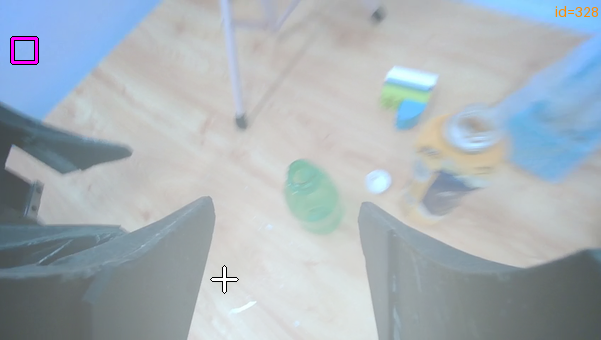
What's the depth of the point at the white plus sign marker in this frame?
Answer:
40.5 cm.
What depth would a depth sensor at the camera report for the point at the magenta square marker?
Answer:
54.2 cm.
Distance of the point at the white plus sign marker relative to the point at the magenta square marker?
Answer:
55.1 cm.
